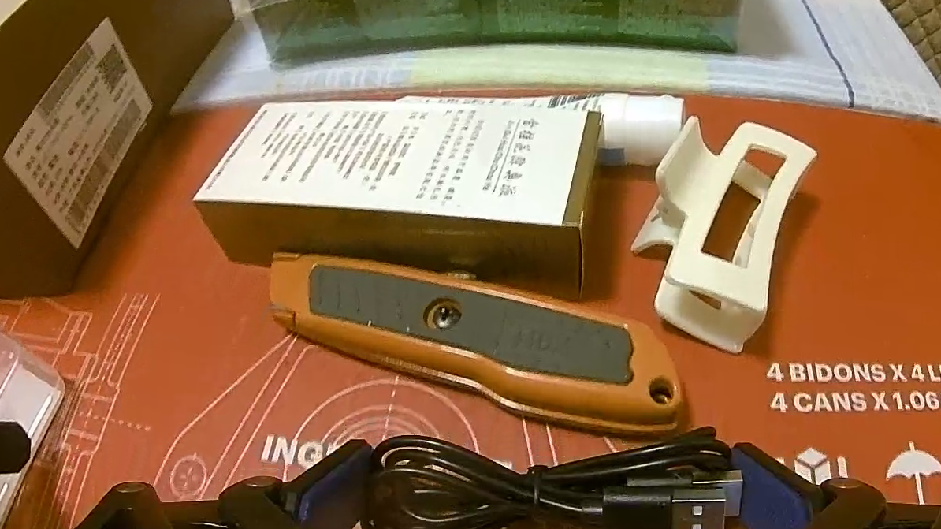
The orange utility knife at pixel <550, 359>: how wide?
[A] 0.056m
[B] 0.098m
[C] 0.174m
[D] 0.031m
Answer:
D
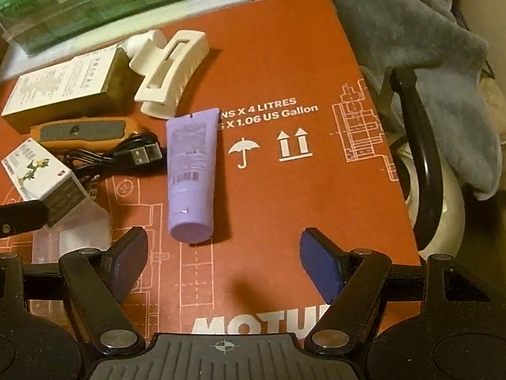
The lilac plastic tube at pixel <191, 135>: how wide?
[A] 0.122m
[B] 0.050m
[C] 0.078m
[D] 0.032m
Answer:
D
